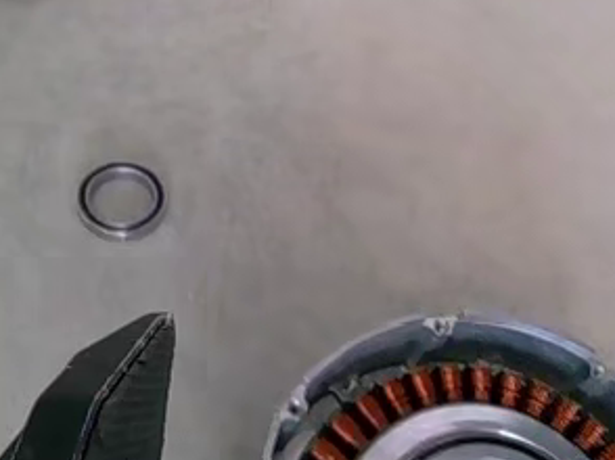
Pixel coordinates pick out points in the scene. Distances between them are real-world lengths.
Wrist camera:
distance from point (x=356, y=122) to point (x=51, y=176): 7.6 cm.
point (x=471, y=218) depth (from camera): 20.1 cm.
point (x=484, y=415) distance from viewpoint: 13.4 cm.
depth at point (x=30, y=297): 17.4 cm.
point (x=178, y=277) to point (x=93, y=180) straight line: 3.2 cm.
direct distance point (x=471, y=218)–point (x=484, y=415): 7.6 cm.
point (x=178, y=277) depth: 18.2 cm.
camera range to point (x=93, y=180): 19.2 cm.
